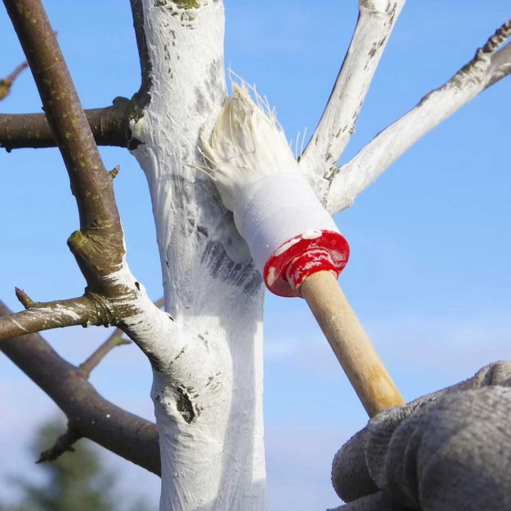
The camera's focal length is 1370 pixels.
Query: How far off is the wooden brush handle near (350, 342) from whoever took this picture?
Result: 52.6 centimetres
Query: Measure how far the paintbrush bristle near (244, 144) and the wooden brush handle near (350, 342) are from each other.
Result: 9.3 centimetres
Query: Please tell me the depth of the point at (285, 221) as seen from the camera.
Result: 53.4 centimetres
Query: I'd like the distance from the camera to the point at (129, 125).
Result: 58.8 centimetres
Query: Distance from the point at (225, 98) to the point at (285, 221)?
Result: 7.5 centimetres
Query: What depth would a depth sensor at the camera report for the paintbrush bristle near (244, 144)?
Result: 55.8 centimetres
